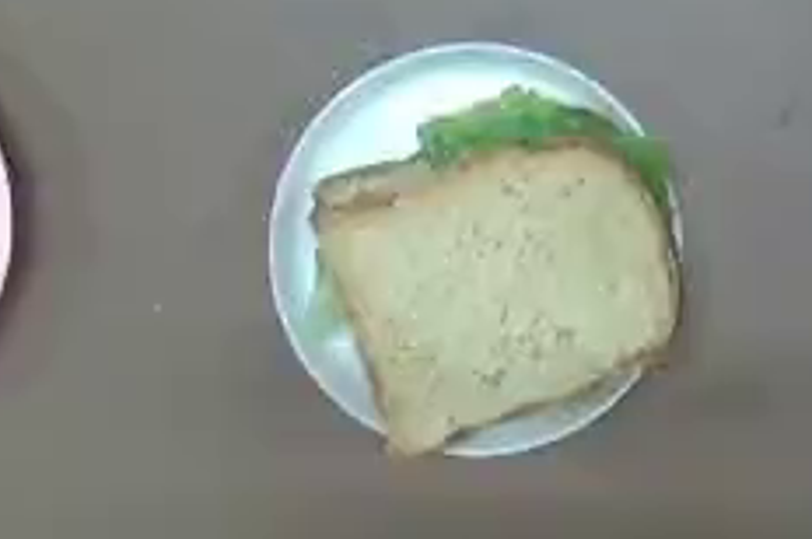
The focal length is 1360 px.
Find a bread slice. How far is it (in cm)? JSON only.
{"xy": [505, 278], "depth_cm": 57.5}
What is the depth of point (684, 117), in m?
0.615
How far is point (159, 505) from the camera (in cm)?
64.7
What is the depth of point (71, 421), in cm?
64.5
